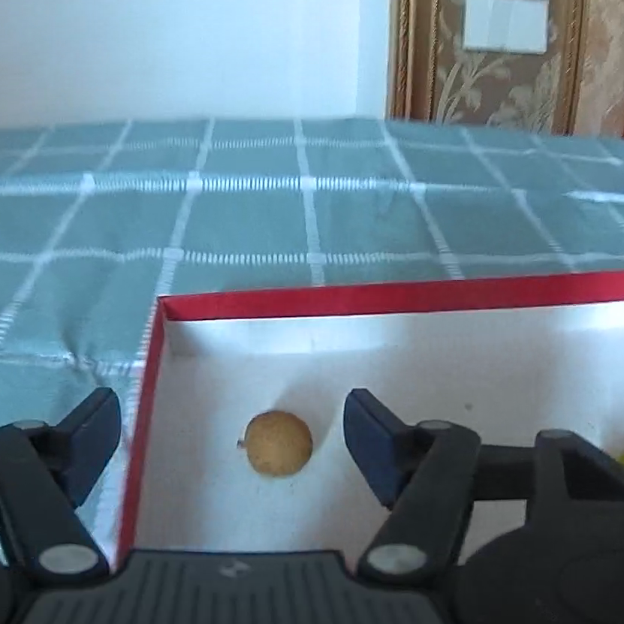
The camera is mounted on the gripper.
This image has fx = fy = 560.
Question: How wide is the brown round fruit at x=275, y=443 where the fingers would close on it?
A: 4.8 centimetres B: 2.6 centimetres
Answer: B

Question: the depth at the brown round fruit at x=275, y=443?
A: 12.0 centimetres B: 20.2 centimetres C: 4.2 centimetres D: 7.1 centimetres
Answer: B

